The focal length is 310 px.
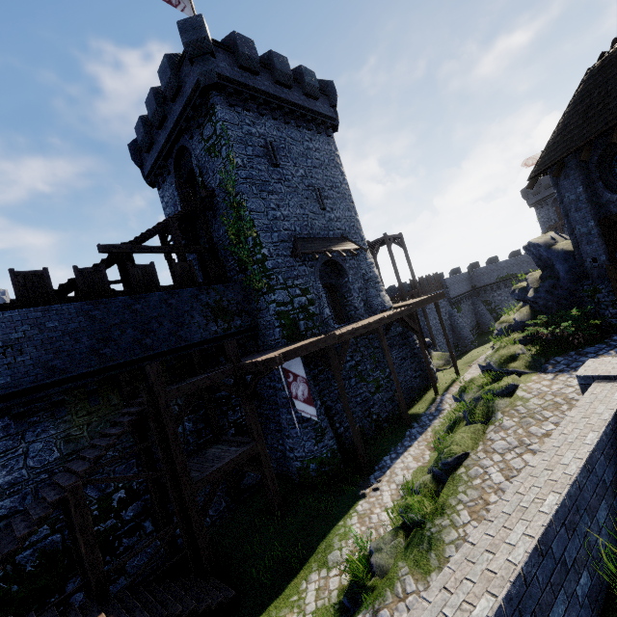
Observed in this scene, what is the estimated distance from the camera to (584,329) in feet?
40.2

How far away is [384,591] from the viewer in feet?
22.0

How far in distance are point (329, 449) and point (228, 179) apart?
1445 cm

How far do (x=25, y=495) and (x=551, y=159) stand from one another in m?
23.4

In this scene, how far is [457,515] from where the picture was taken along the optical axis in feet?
24.8

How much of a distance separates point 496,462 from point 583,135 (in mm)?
12704

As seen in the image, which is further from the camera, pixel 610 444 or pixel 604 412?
pixel 604 412

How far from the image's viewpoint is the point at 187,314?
565 inches

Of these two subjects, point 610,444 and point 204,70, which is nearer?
point 610,444

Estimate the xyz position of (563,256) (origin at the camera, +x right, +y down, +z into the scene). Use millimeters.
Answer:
(12327, -2493, 14914)

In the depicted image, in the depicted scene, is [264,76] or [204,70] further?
[264,76]

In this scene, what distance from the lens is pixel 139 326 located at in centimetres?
1272

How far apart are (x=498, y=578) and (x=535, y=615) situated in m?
0.47

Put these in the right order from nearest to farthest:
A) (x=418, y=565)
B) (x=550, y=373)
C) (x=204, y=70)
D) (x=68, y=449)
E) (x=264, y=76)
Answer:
(x=418, y=565) < (x=68, y=449) < (x=550, y=373) < (x=204, y=70) < (x=264, y=76)

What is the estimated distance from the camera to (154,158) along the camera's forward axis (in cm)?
2098

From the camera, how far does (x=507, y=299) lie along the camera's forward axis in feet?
143

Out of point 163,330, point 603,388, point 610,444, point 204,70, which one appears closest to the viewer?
point 610,444

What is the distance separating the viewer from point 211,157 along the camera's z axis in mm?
17156

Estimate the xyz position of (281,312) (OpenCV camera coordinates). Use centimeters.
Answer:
(-136, 22, 1584)

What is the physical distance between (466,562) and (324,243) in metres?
17.1

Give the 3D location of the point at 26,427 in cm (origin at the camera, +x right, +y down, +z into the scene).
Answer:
(-900, 380, 985)

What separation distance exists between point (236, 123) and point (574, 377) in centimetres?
1882

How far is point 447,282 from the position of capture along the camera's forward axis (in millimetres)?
38125
